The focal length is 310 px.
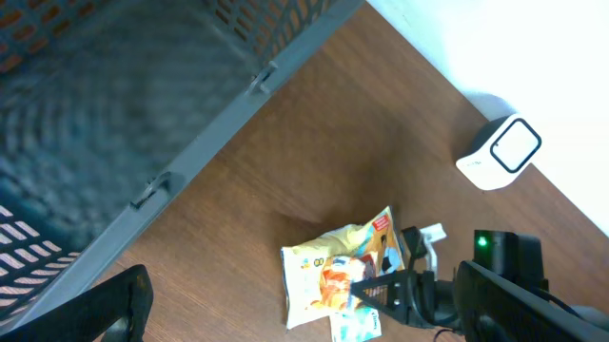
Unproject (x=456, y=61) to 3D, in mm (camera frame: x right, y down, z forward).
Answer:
(288, -212, 587)

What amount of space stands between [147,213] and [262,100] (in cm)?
10.1

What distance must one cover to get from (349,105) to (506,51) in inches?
10.87

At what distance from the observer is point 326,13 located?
228mm

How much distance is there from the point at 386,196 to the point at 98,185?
1.438 feet

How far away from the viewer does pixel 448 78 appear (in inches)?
24.68

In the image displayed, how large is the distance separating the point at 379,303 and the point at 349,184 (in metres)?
0.195

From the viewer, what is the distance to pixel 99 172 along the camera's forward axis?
39.7 centimetres

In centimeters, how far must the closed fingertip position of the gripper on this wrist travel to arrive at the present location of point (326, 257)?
38.1

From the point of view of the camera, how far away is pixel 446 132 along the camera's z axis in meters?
0.606

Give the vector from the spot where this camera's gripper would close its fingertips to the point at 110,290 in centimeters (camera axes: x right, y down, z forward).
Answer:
(-4.8, -0.4, -1.9)

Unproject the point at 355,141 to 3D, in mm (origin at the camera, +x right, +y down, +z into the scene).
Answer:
(87, -54, 544)

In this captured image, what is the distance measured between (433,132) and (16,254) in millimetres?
641

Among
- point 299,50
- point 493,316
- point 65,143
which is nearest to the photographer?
point 493,316

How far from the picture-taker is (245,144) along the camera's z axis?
1.591ft

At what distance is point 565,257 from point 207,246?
733 mm

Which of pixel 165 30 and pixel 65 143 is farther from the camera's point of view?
pixel 165 30

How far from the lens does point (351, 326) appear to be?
0.481 meters

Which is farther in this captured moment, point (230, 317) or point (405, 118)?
point (405, 118)

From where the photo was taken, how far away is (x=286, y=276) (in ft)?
1.457

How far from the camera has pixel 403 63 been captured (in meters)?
0.599

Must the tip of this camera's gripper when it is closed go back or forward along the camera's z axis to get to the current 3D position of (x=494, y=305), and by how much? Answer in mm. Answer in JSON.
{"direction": "back", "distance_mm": 20}

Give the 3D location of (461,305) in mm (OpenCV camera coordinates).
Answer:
(47, 40, 92)

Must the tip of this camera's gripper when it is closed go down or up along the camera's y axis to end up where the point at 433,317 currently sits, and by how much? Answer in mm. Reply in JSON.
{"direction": "down", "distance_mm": 141}

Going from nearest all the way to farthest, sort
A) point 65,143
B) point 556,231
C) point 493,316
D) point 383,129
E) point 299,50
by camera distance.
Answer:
point 493,316 < point 299,50 < point 65,143 < point 383,129 < point 556,231

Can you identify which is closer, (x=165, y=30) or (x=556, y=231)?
(x=165, y=30)

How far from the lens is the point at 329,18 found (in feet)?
0.747
